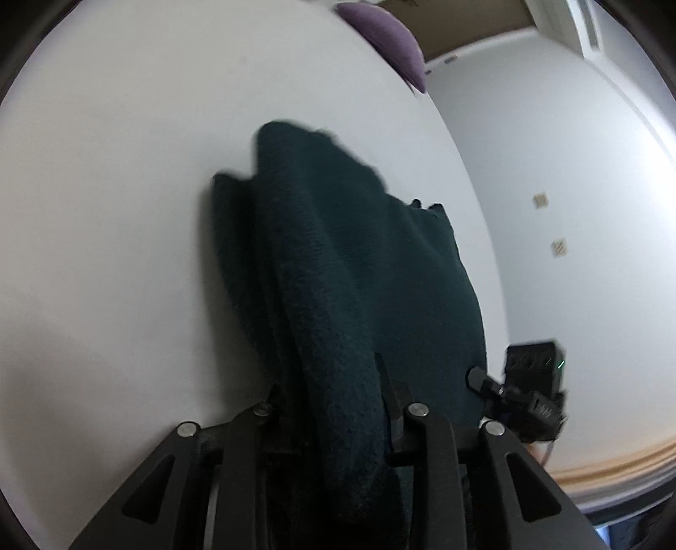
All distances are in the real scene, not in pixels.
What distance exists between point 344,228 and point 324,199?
0.058 feet

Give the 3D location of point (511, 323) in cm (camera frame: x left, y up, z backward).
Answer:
(-103.3, -18.0, -130.7)

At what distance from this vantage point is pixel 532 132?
120.9 cm

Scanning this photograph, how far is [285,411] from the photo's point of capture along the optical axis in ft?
0.27

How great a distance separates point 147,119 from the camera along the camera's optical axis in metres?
0.09

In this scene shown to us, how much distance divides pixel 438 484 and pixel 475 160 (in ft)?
6.75

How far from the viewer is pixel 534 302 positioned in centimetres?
121.6

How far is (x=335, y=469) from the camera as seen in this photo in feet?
0.22

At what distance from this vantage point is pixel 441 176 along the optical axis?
20.86 inches

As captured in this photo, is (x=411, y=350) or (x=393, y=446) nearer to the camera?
(x=393, y=446)

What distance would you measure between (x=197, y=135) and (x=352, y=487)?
18.2cm

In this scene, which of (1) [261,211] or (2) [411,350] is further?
(2) [411,350]

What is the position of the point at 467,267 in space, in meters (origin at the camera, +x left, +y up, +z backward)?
(-0.257, 0.052, -0.478)

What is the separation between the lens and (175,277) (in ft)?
0.32

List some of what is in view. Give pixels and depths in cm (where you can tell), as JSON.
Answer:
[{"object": "sweater", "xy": [338, 275], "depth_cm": 10.1}, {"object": "white bed", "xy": [126, 211], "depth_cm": 8.2}, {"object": "purple cushion", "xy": [389, 38]}]

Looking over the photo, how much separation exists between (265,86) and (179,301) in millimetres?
193

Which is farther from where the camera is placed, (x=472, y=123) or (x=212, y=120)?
(x=472, y=123)

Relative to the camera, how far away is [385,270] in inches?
5.98
